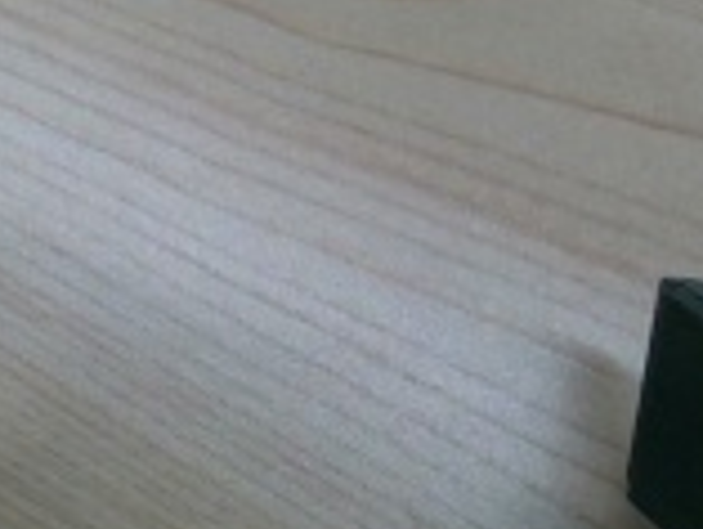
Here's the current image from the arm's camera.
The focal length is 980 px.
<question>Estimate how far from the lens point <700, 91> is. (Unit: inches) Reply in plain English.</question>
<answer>Point <700, 91> lies at roughly 5.0 in from the camera.</answer>
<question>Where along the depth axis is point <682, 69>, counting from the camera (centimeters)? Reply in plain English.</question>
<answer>Relative to the camera, point <682, 69> sits at a depth of 12.8 cm.</answer>
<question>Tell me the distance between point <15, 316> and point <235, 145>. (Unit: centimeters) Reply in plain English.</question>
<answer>The real-world distance between point <15, 316> and point <235, 145> is approximately 3.5 cm.</answer>
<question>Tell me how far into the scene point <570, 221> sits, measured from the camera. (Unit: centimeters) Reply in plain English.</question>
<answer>The distance from the camera to point <570, 221> is 12.1 cm.</answer>
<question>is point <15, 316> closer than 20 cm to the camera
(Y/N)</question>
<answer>Y</answer>
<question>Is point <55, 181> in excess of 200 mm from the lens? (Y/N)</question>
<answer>N</answer>
